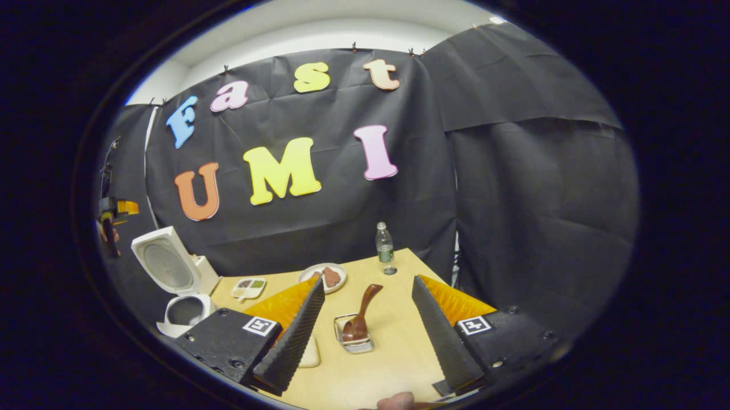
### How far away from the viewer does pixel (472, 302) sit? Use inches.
The camera sees pixel (472, 302) at a depth of 3.5 inches.

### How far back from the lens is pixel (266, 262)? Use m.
Pixel (266, 262) is at a depth of 0.788 meters.

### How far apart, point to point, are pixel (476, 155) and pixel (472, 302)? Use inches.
Between pixel (476, 155) and pixel (472, 302), the distance is 36.2 inches.

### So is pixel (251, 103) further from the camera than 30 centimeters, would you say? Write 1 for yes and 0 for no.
1

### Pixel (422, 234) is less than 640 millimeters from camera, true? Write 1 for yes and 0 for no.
0

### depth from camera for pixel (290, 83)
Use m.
From where the picture was taken, pixel (290, 83) is about 0.717 meters away.

